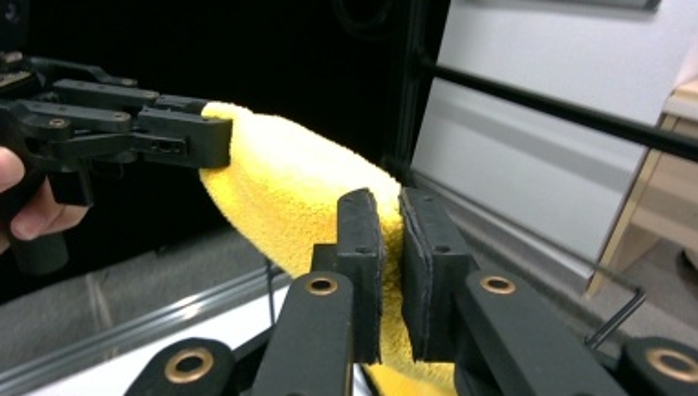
From where this photo was taken, how far away is the cloth at (x=301, y=191), in mm? 128 millimetres
Depth estimate for point (x=416, y=270), please. In mm, please. 83 millimetres
Depth check: which is nearer the camera, point (x=510, y=358) or point (x=477, y=105)? Point (x=510, y=358)
What's the distance from my viewpoint to point (x=501, y=173), in mm? 1526 millimetres
Depth comparison between point (x=634, y=321) and point (x=59, y=46): which is farther? Point (x=634, y=321)
Give an estimate of the distance between point (x=510, y=358) and the cloth at (x=301, y=191). In mm, please. 86 millimetres
is point (x=79, y=70) further away than 360 millimetres from cam Nope
